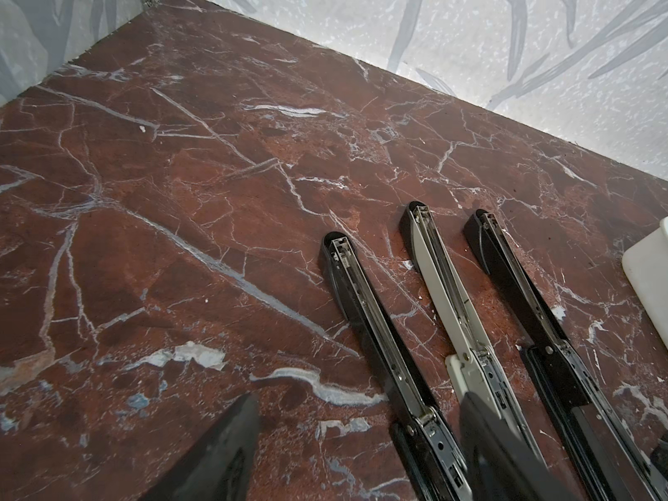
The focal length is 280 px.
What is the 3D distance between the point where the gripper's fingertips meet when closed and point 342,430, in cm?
11.1

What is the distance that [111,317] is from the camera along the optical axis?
196mm

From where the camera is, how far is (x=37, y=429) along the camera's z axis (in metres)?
0.162

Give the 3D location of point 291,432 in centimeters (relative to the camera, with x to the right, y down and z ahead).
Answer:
(-2.6, 10.7, 18.1)

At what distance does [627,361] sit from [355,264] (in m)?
0.308

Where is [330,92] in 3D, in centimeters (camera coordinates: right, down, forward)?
(-0.3, -20.7, 39.4)

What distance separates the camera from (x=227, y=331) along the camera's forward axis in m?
0.205

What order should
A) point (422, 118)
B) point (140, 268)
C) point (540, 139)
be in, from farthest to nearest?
point (540, 139) > point (422, 118) > point (140, 268)

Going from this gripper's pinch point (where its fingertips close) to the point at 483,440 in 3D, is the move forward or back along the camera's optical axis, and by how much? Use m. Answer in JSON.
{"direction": "back", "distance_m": 0.021}

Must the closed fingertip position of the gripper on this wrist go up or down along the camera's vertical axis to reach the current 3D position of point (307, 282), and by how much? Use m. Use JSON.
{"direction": "up", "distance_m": 0.026}

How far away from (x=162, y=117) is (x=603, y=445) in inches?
18.34

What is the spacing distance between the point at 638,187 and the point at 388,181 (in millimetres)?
531

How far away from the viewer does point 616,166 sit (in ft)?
1.644

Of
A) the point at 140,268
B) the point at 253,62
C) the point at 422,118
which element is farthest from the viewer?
the point at 422,118

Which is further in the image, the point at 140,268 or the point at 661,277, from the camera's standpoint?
the point at 661,277

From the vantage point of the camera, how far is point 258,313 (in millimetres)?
216

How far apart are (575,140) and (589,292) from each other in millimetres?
404

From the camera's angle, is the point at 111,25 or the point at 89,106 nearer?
the point at 89,106

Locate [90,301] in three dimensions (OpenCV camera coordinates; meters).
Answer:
(-0.157, 0.031, 0.198)

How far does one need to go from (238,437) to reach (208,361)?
4.86 inches

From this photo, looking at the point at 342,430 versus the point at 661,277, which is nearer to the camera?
the point at 342,430

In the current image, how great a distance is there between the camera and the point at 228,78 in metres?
0.356

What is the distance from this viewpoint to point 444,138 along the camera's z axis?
0.404m

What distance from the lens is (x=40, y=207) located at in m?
0.224

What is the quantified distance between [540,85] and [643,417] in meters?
0.500

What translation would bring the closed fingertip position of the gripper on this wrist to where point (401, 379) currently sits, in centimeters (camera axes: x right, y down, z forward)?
(3.8, 3.1, 9.3)

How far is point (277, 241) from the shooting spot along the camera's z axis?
252 millimetres
